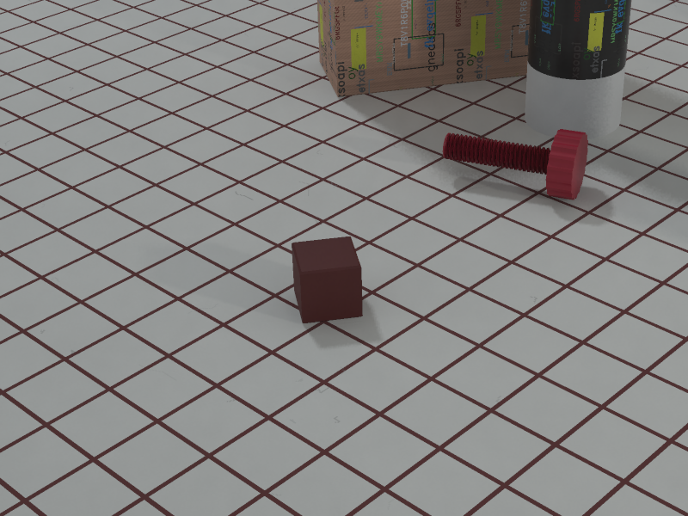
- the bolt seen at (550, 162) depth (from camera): 72 cm
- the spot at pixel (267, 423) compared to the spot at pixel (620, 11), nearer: The spot at pixel (267, 423)
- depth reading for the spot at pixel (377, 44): 85 cm
